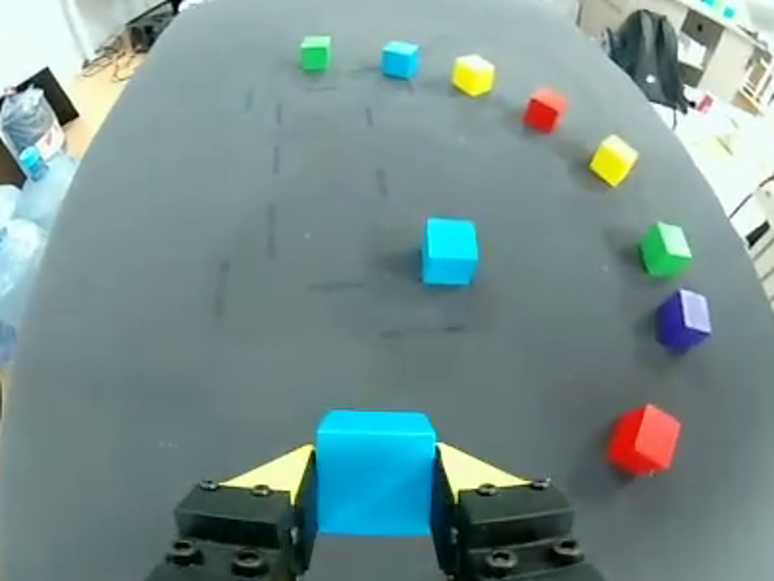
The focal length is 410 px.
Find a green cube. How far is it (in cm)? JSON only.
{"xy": [665, 245], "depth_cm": 24.5}
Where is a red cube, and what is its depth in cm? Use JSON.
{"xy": [647, 433], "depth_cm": 17.9}
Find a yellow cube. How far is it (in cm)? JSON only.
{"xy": [613, 162], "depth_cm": 30.0}
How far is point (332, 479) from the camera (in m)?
0.097
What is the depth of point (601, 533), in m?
0.179
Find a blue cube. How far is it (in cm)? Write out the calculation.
Position in the image: (451, 241)
Edge pixels: (450, 220), (450, 285)
Size in pixels = 285 - 220 = 65 px
Physical size: about 4.1 cm
Depth = focal length * physical size / size in pixels = 410 * 4.1 / 65 = 25.9 cm
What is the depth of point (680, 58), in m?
1.392
